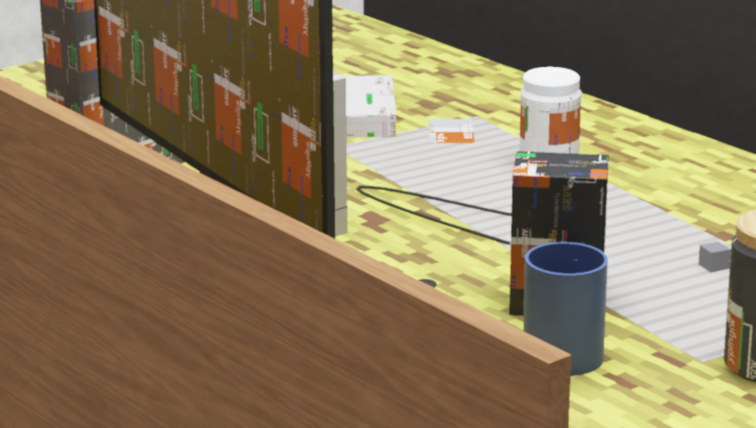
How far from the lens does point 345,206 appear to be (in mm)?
2196

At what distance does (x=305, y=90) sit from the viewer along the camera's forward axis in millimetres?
1843

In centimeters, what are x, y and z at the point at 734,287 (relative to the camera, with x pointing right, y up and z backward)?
(32.2, -6.7, -186.4)

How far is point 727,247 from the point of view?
2.112 m

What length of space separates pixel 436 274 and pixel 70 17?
0.496 m

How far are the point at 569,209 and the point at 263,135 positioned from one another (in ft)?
0.983

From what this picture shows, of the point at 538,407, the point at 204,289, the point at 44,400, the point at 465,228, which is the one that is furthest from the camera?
the point at 465,228

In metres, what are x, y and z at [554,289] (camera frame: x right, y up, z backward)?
(0.159, -0.068, -1.863)

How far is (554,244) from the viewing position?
192.1 cm

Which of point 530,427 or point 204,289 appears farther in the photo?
point 204,289

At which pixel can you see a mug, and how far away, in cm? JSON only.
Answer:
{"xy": [567, 300], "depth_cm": 186.4}

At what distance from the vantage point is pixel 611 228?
87.34 inches

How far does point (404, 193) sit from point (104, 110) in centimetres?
34.7

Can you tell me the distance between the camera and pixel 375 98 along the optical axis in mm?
2534

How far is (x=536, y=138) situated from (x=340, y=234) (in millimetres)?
285

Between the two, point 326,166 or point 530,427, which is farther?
point 326,166

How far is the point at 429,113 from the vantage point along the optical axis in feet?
8.420

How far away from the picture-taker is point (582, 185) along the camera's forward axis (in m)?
1.954
